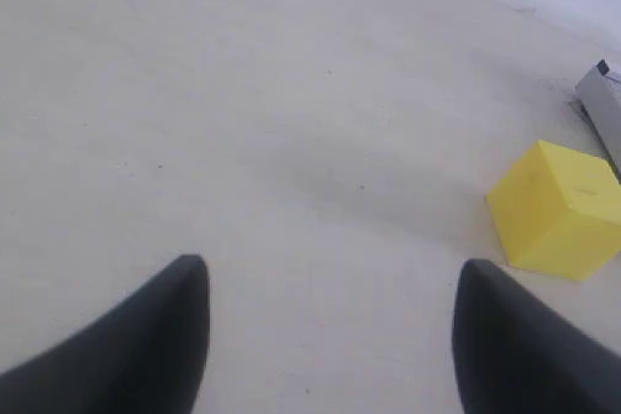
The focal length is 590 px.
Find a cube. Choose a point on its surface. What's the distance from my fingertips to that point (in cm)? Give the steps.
Where the fingertips would meet: pixel (334, 301), depth ≈ 12.1 cm
Cube: pixel (563, 209), depth ≈ 35.3 cm
Forward = object depth - fingertip depth = 35.3 - 12.1 = 23.2 cm
Right of the fingertips ≈ 13.5 cm
Down from the fingertips ≈ -0.1 cm
Straight-line distance = √(forward² + right² + down²) = √(23.2² + 13.5² + (-0.1)²) = 26.8 cm
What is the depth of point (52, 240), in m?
0.269
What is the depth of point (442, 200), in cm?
40.6
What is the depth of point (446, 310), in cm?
34.0
